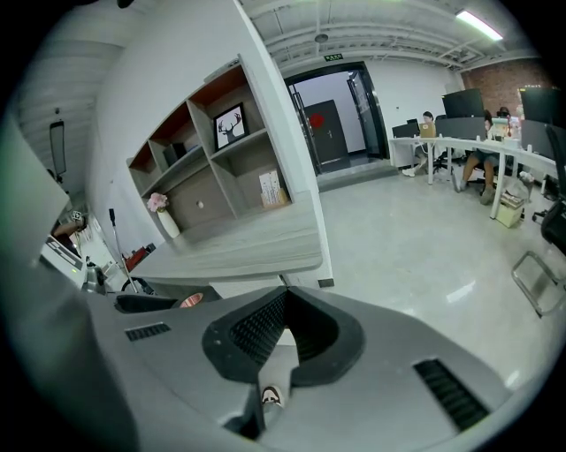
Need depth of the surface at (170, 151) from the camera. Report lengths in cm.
approx. 48.3 centimeters

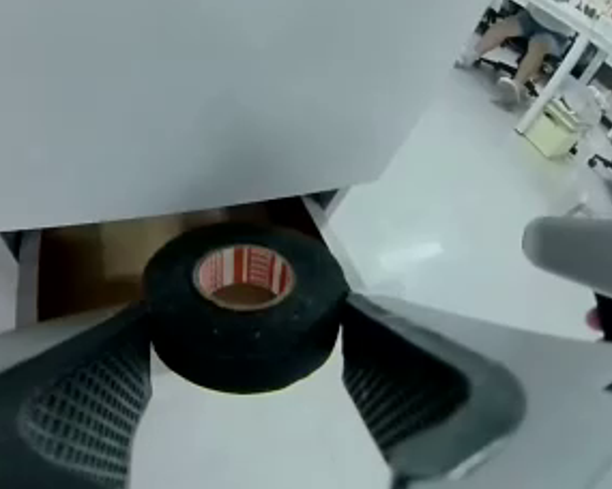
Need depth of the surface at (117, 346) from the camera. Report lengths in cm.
approx. 8.7 centimeters

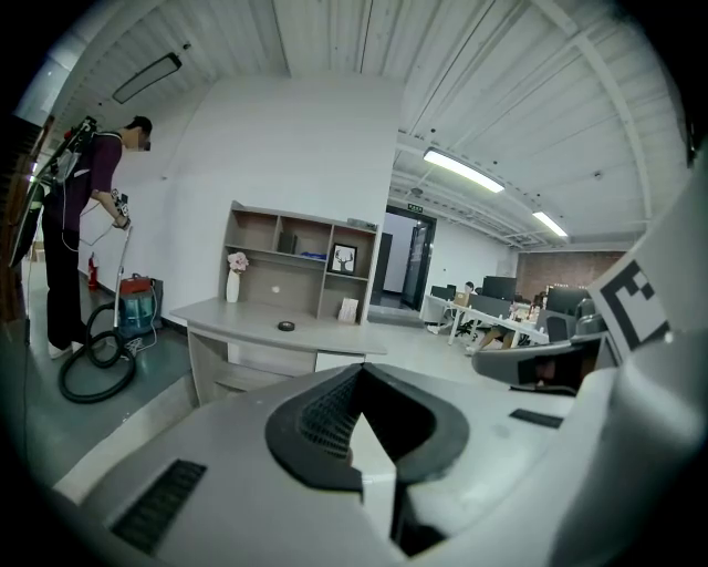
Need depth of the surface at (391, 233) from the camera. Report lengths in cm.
approx. 404.8 centimeters

